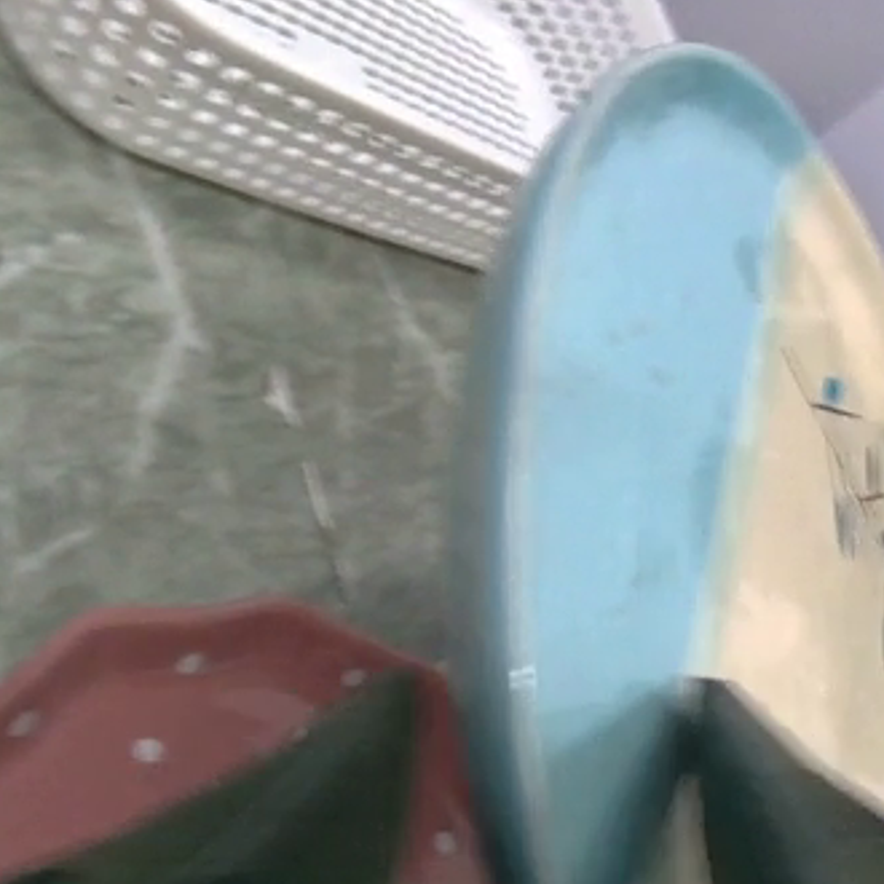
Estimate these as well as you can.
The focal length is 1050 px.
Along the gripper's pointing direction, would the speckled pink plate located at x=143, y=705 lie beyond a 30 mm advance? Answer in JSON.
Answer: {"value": true}
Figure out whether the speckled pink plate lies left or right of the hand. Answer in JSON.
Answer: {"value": "left"}
